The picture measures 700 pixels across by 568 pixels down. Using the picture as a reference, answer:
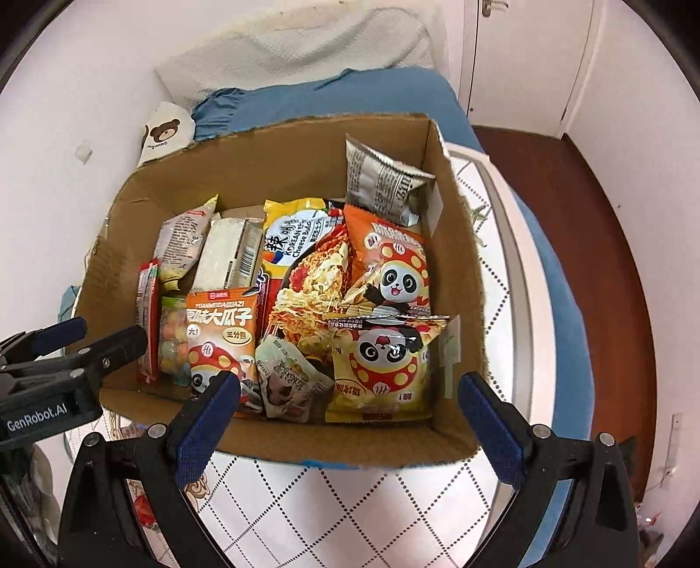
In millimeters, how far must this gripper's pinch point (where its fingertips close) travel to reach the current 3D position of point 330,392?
84

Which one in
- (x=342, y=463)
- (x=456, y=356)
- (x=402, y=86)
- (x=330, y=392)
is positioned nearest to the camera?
(x=342, y=463)

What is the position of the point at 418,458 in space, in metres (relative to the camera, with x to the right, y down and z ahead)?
(0.033, 0.075, 0.107)

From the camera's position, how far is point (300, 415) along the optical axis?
0.20m

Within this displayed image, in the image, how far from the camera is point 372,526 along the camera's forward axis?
17.5 cm

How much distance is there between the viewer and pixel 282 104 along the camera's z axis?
96.6cm

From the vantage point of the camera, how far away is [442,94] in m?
0.86

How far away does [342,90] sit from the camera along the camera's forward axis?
0.94 m

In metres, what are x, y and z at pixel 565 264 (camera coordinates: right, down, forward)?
(1.072, -0.154, 1.013)

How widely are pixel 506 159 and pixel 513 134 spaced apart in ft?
1.11

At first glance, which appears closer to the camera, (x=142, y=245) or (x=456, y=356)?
(x=456, y=356)

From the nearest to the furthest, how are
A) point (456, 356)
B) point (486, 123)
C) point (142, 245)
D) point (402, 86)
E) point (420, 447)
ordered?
point (420, 447), point (456, 356), point (142, 245), point (402, 86), point (486, 123)

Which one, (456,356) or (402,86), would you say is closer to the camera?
(456,356)

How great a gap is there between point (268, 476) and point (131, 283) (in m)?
0.25

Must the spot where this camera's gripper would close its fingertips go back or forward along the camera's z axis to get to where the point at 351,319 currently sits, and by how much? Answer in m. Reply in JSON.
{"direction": "forward", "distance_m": 0.051}

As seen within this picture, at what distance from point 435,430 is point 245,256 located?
0.23m

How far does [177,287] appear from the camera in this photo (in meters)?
0.25

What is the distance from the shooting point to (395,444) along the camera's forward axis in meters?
0.14

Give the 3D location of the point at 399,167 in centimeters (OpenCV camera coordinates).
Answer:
(4.2, -10.3, 19.9)

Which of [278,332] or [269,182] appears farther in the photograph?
[269,182]

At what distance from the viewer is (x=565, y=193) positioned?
3.726 ft

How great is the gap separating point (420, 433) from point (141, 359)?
0.913 ft

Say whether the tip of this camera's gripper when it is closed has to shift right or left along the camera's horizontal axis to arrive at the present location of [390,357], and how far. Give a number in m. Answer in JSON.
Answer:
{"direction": "right", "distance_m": 0.027}

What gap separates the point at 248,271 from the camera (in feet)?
0.83

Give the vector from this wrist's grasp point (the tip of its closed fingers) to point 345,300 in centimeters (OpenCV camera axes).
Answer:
(-0.2, -3.3, 5.8)

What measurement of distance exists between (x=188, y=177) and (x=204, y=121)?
1222 mm

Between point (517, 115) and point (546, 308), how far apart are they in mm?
1834
